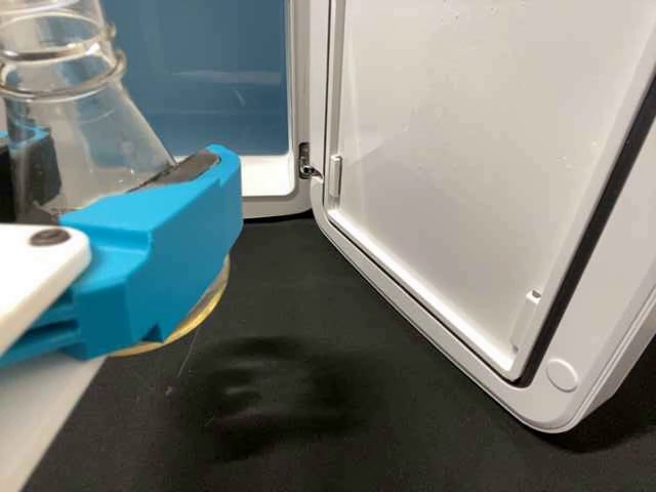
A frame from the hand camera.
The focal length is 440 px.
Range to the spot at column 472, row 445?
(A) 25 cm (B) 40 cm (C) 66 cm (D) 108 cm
(A) 25 cm
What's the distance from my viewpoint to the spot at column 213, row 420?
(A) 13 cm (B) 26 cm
(B) 26 cm
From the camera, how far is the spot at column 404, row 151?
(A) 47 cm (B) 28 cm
(B) 28 cm
